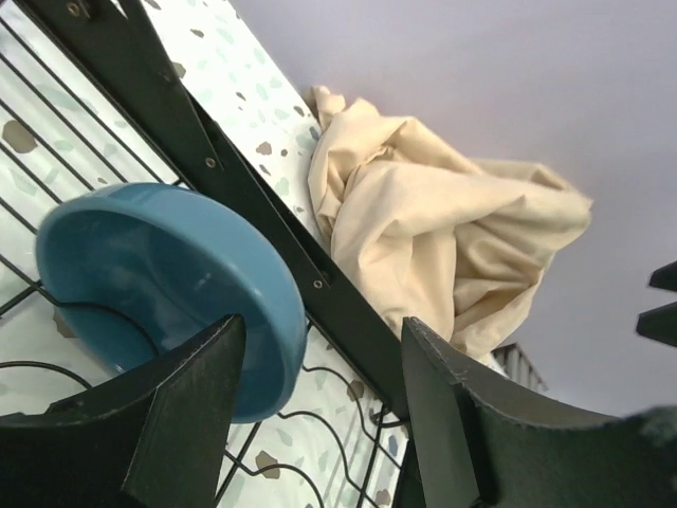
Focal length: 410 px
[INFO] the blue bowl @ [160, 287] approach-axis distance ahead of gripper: 4.2 cm
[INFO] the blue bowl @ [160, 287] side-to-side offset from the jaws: left: 8.1 cm
